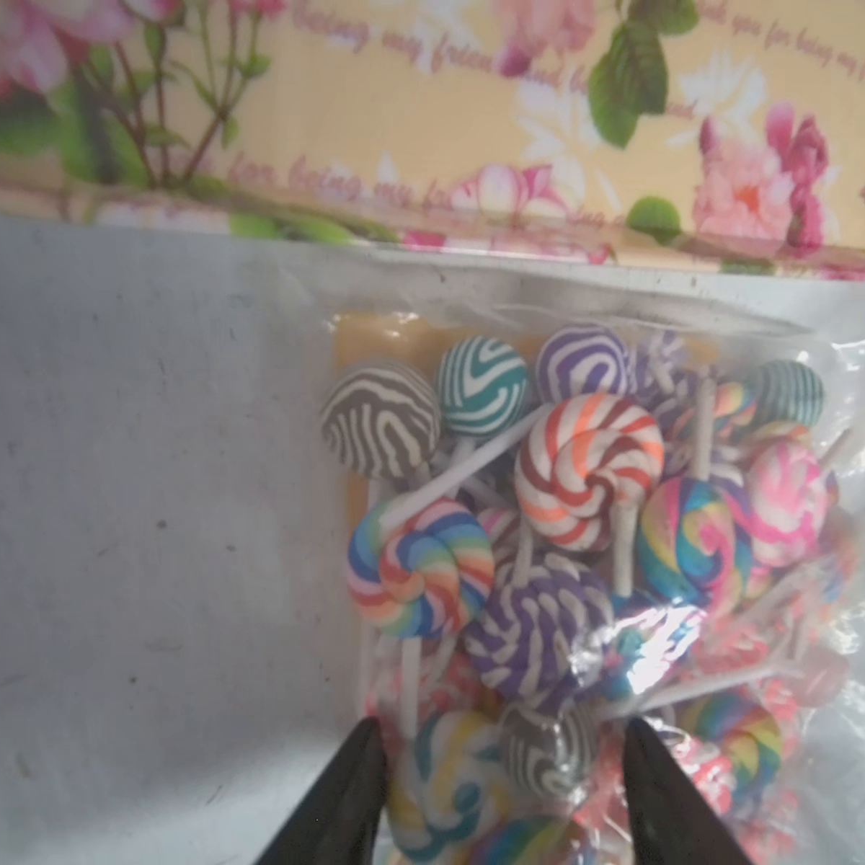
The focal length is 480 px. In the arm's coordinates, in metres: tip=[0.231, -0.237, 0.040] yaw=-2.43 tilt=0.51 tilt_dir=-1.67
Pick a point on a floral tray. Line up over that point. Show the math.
Floral tray: pixel (422, 127)
Going straight down, the gripper lands at: (463, 722)
Gap right in the picture ≈ -0.005 m
Gap up in the picture ≈ 0.103 m
Picture right, in the arm's axes = (cos(yaw), sin(yaw)) = (cos(-2.43), sin(-2.43)) = (-0.757, -0.653)
Picture up, in the arm's axes = (-sin(yaw), cos(yaw)) = (0.653, -0.757)
Move = gap right × picture right + gap up × picture up = -0.005 × (-0.757, -0.653) + 0.103 × (0.653, -0.757) = (0.071, -0.075) m
Target = tip + move = (0.231, -0.237) + (0.071, -0.075) = (0.302, -0.312) m
Distance to move = √(0.071² + (-0.075)²) = 0.103 m
Lined up before moving (within 0.02 m)? 0.103 ≥ 0.02, so no
